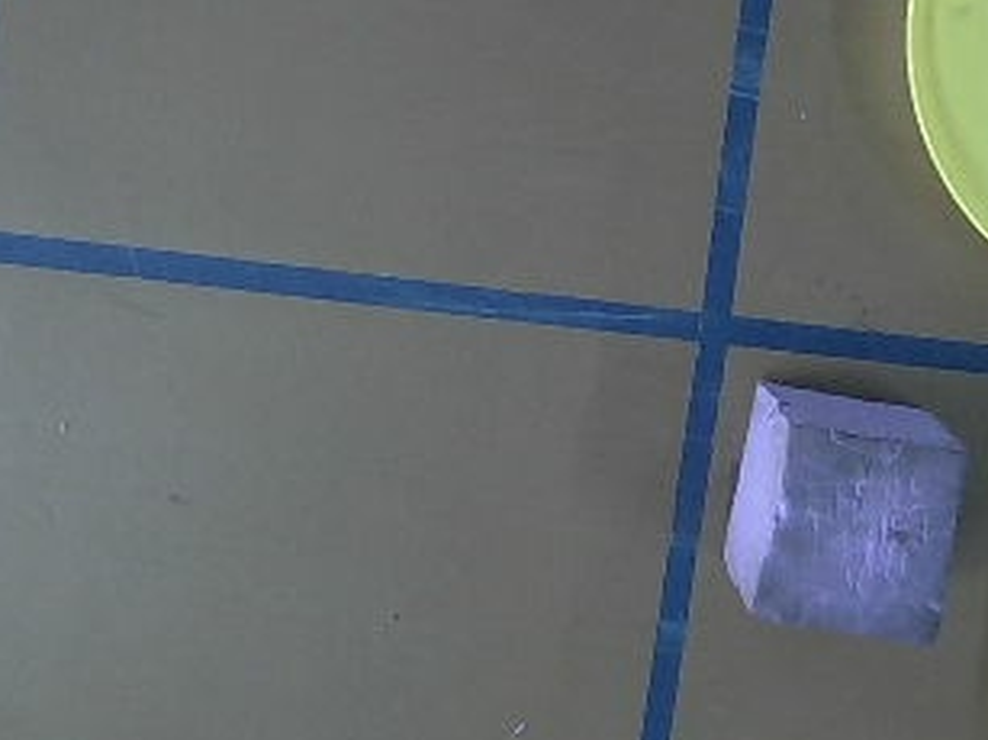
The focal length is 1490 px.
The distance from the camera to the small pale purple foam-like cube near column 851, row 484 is 44 cm.
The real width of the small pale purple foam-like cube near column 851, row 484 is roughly 7 cm.
